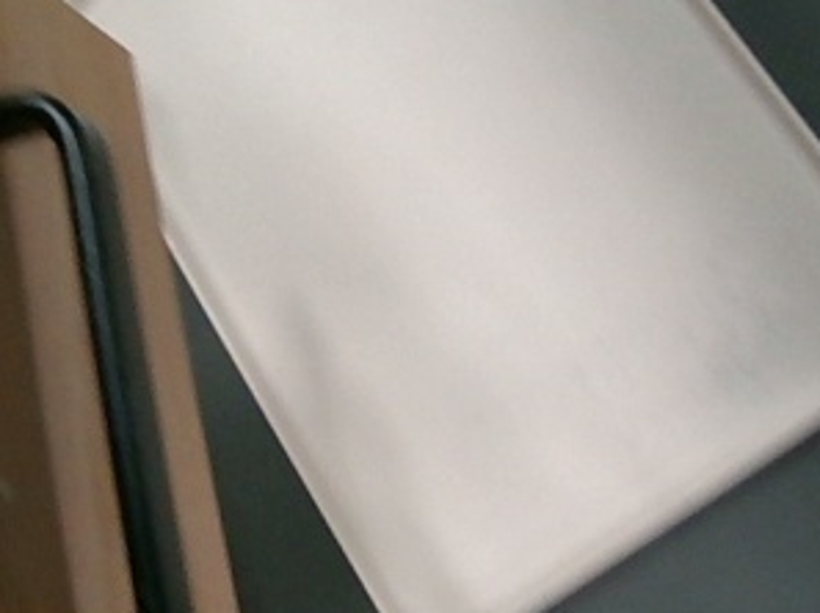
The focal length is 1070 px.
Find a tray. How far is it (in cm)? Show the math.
Position in the image: (537, 271)
Edge pixels: (230, 345), (710, 9)
Span in the image = √((710 - 230)² + (345 - 9)²) = 586 px
Actual span ≈ 27.5 cm
Distance = focal length · actual span / span in the image = 1070 · 27.5 / 586 = 50.2 cm
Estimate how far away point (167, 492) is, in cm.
21.3
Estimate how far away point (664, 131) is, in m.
0.485
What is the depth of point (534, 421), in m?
0.478
